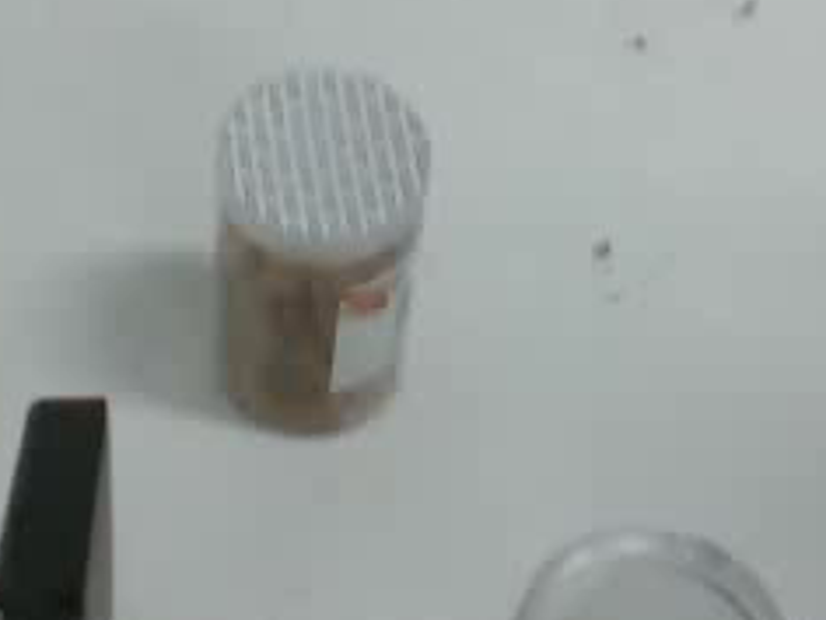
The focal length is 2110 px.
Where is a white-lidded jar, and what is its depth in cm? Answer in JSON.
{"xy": [323, 152], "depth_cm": 61.9}
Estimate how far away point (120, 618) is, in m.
0.662
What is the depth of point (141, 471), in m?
0.691
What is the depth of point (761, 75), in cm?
79.1
